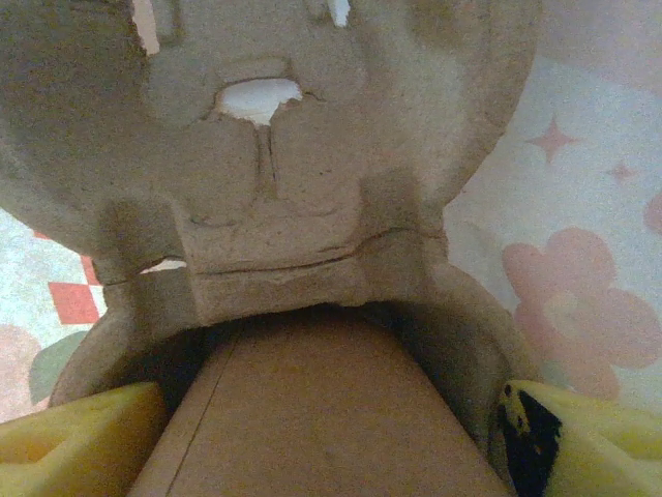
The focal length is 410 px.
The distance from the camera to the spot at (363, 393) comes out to 2.8 inches.
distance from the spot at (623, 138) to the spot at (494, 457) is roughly 4.1 inches
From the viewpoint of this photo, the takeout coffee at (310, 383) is 2.9 inches away.
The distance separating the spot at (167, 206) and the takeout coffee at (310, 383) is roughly 1.8 inches.
